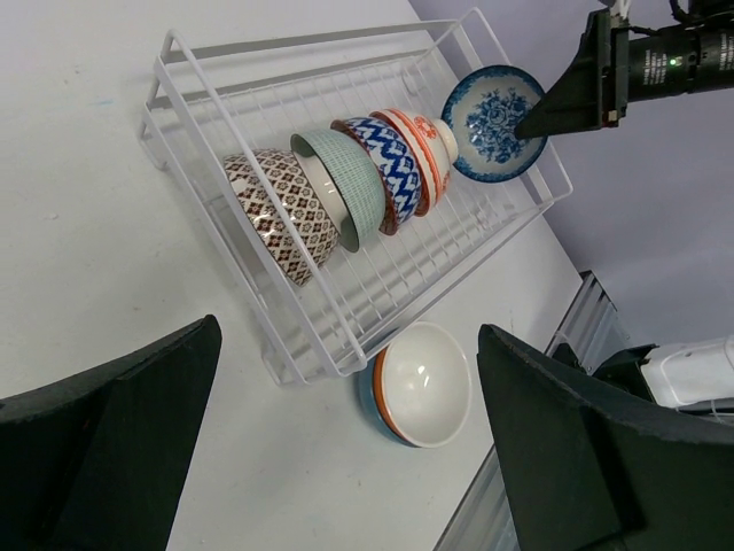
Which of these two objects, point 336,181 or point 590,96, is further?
point 590,96

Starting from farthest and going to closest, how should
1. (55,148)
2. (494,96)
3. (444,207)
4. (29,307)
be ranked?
1. (444,207)
2. (494,96)
3. (55,148)
4. (29,307)

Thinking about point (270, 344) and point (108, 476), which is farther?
point (270, 344)

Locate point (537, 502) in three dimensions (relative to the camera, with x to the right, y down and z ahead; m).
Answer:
(0.037, 0.049, 0.097)

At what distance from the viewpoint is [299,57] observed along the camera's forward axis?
1.731 ft

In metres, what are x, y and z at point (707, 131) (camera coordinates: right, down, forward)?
(0.457, -0.197, 0.594)

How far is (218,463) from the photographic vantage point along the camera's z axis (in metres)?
0.35

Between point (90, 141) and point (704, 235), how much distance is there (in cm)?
79.0

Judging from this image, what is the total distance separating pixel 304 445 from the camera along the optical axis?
401 mm

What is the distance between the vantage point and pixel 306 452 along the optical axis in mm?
400

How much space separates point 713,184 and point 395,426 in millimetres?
576

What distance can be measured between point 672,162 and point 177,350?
73.5 cm

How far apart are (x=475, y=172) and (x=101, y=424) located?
0.47 metres

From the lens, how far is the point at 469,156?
50.1 cm

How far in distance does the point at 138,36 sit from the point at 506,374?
1.530 feet

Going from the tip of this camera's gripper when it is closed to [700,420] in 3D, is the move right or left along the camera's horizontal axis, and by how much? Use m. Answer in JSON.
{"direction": "right", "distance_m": 0.060}

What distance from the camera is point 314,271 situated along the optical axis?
0.951ft

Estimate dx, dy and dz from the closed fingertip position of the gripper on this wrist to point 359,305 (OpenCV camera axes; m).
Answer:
(0.000, 0.012, 0.332)

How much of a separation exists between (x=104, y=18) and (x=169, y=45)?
0.17 meters

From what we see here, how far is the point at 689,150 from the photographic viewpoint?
61.6 cm

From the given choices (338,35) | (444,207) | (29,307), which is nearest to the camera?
(29,307)

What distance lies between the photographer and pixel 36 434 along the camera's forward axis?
6.8 centimetres

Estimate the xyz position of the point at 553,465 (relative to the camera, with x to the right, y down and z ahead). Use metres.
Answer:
(0.037, 0.037, 0.089)

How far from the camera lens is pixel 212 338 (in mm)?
145

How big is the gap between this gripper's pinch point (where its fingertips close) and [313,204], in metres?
0.18

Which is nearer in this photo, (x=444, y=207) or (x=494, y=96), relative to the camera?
(x=494, y=96)

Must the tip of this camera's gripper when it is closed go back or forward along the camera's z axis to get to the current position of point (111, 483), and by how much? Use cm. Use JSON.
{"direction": "back", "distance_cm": 6.1}
